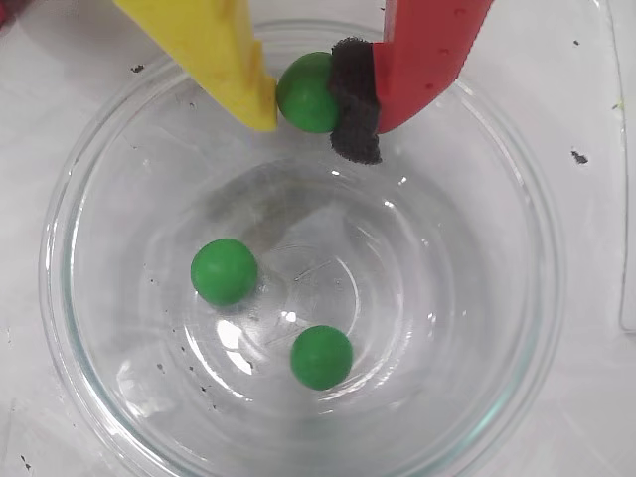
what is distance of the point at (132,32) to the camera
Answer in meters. I'd say 0.138 meters.
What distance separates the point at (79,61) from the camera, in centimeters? The camera is 14.3 centimeters from the point at (79,61).
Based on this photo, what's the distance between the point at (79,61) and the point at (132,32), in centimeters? About 3.8 centimeters.
